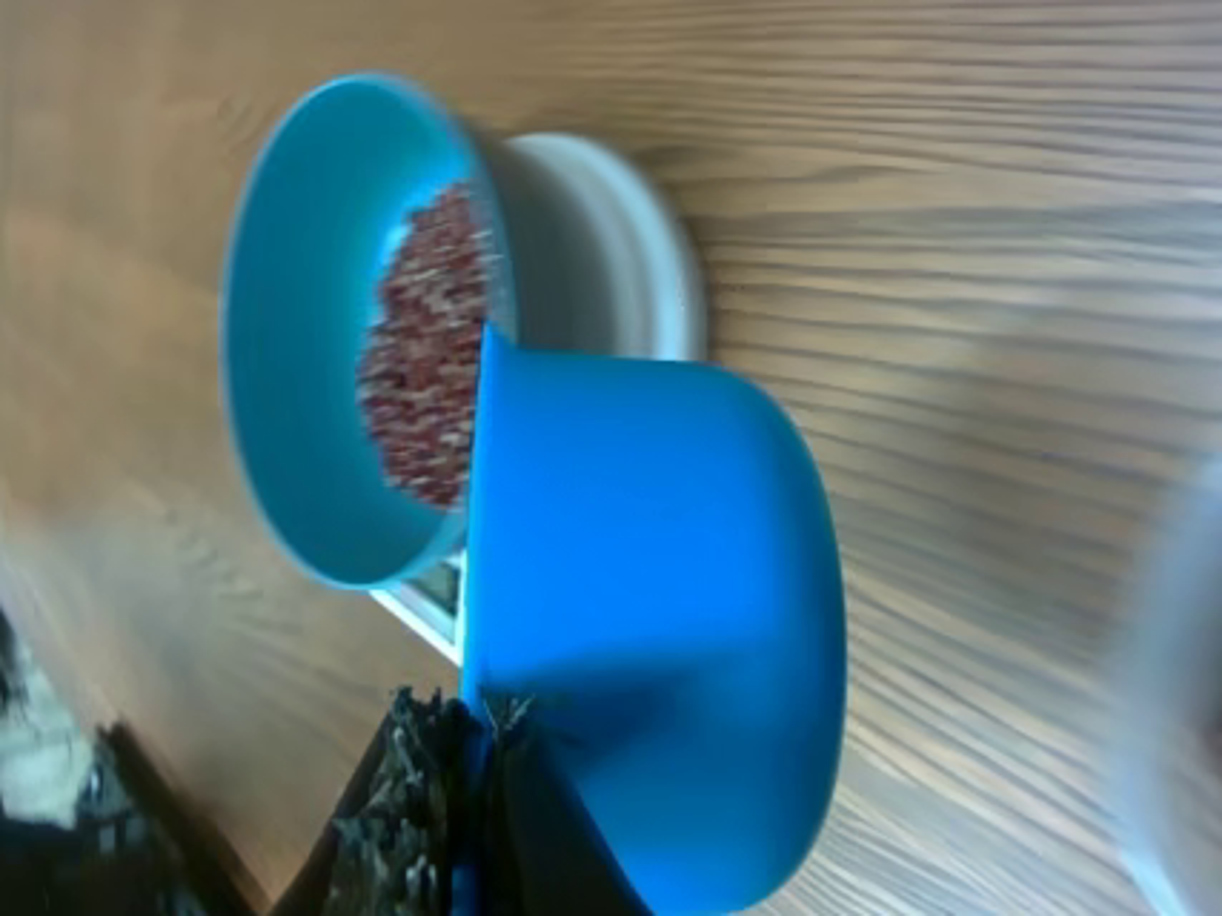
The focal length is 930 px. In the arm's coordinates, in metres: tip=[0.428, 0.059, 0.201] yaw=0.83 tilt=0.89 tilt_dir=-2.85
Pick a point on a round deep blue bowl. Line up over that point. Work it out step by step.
Round deep blue bowl: at (367, 147)
Going straight down, the gripper lands at: (599, 713)
Error right in the picture ≈ -0.212 m
Error up in the picture ≈ 0.129 m
Picture right, in the arm's axes = (cos(yaw), sin(yaw)) = (cos(0.83), sin(0.83)) = (0.675, 0.738)
Picture up, in the arm's axes = (-sin(yaw), cos(yaw)) = (-0.738, 0.675)
Move = error right × picture right + error up × picture up = -0.212 × (0.675, 0.738) + 0.129 × (-0.738, 0.675) = (-0.238, -0.069) m
Goal = tip + move = (0.428, 0.059) + (-0.238, -0.069) = (0.190, -0.010) m
Distance to move = √((-0.238)² + (-0.069)²) = 0.248 m
Lined up before the move (within 0.02 m)? 0.248 ≥ 0.02, so no
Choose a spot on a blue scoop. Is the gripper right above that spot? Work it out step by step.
Blue scoop: at (653, 571)
Going straight down, the gripper lands at: (599, 713)
Error right in the picture ≈ 0.001 m
Error up in the picture ≈ 0.016 m
Picture right, in the arm's axes = (cos(yaw), sin(yaw)) = (cos(0.83), sin(0.83)) = (0.675, 0.738)
Picture up, in the arm's axes = (-sin(yaw), cos(yaw)) = (-0.738, 0.675)
Move = error right × picture right + error up × picture up = 0.001 × (0.675, 0.738) + 0.016 × (-0.738, 0.675) = (-0.011, 0.012) m
Goal = tip + move = (0.428, 0.059) + (-0.011, 0.012) = (0.417, 0.071) m
Distance to move = √((-0.011)² + 0.012²) = 0.016 m
Lined up (within 0.02 m)? 0.016 < 0.02, so yes
